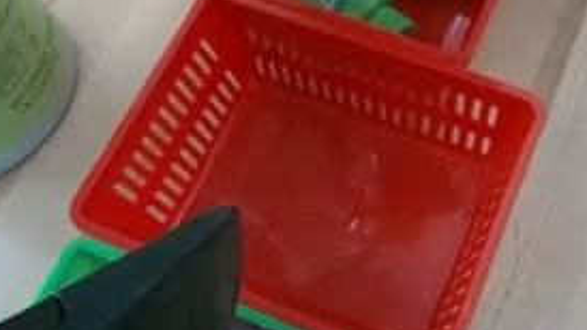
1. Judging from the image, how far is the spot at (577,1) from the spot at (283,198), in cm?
Roughly 17.5 centimetres in a straight line.
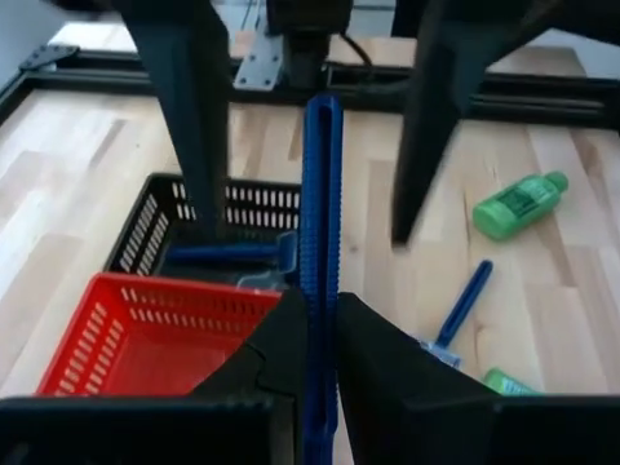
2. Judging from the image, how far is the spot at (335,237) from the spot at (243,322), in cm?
Roughly 22.1 centimetres in a straight line.
